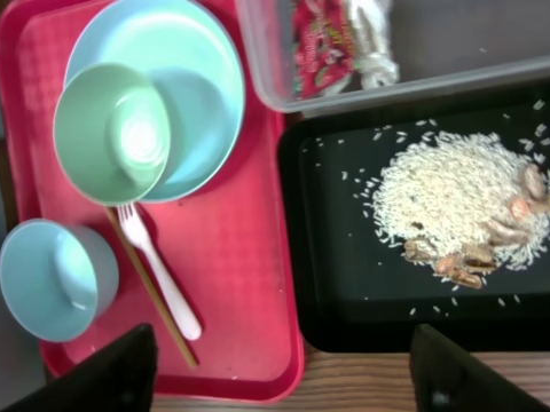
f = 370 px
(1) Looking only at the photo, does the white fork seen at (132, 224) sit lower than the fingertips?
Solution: no
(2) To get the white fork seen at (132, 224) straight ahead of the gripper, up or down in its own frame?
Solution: down
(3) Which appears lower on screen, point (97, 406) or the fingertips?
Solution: point (97, 406)
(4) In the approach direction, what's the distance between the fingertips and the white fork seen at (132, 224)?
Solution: about 25.1 cm
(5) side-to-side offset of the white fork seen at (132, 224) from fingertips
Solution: 15.0 cm left
